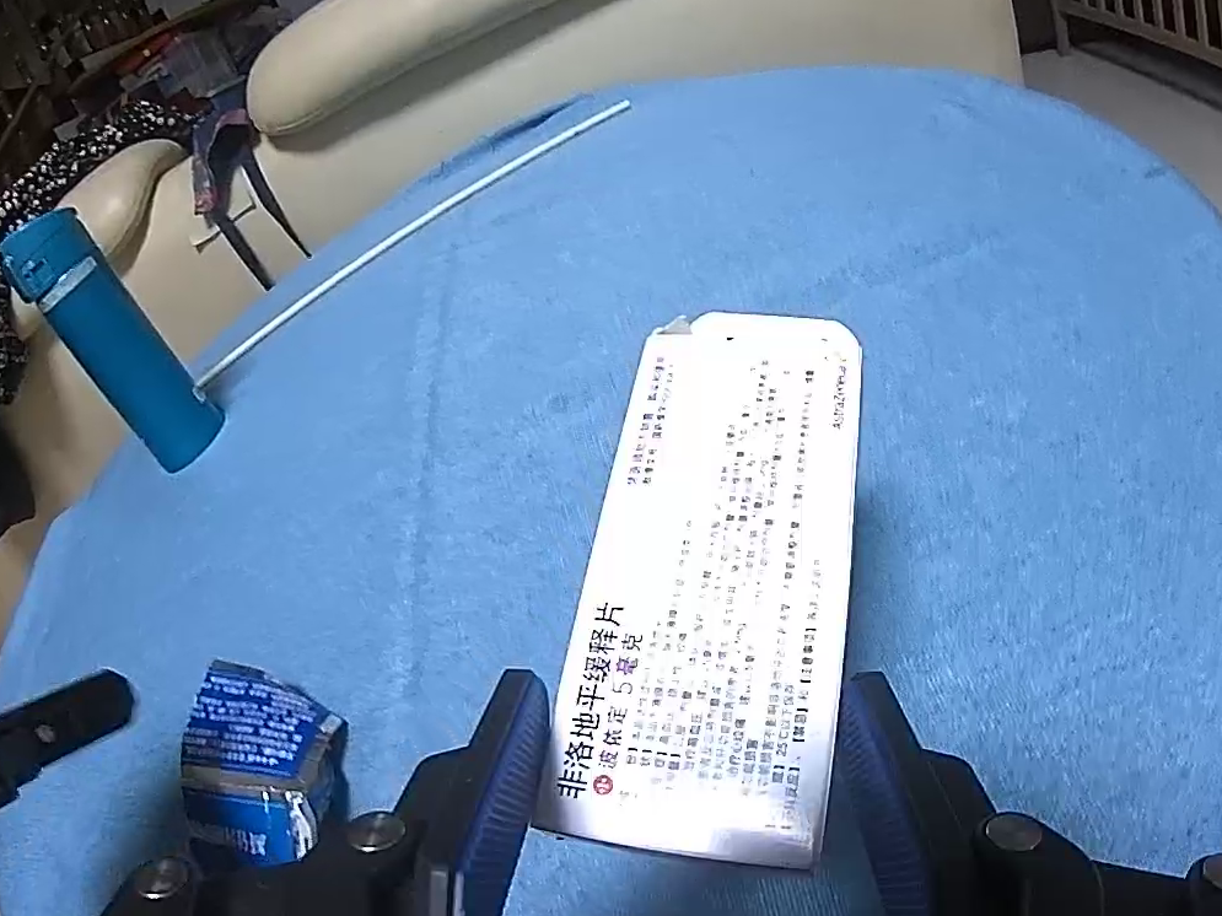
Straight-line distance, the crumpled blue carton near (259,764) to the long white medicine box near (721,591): 19.1 cm.
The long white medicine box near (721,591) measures 4.4 cm across.
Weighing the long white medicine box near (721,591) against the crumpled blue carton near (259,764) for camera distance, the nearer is the long white medicine box.
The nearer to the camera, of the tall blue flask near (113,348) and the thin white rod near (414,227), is the tall blue flask.
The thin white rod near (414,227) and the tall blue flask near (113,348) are 31.1 cm apart.
